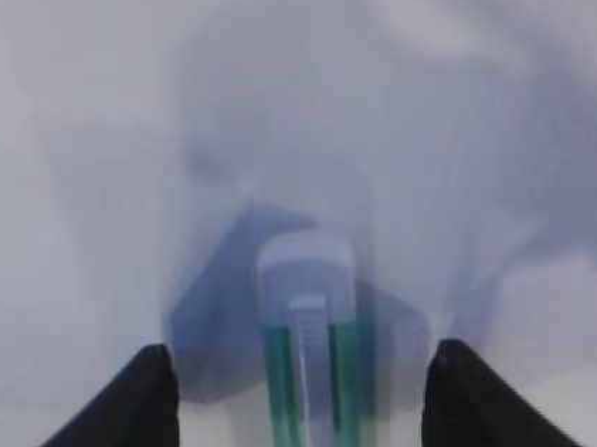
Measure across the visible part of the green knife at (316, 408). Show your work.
Physical size ≈ 1.5 cm
Opposite edges: (270, 412), (362, 405)
Size in pixels = √((362 - 270)² + (412 - 405)²) = 92 px
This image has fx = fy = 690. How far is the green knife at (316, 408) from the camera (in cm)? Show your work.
Depth = focal length · physical size / size in pixels = 690 · 1.5 / 92 = 11.2 cm
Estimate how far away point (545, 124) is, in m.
0.105
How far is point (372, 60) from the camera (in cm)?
10.2
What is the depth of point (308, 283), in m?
0.107
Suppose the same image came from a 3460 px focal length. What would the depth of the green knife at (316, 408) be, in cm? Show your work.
Depth = focal length · physical size / size in pixels = 3460 · 1.5 / 92 = 56.4 cm
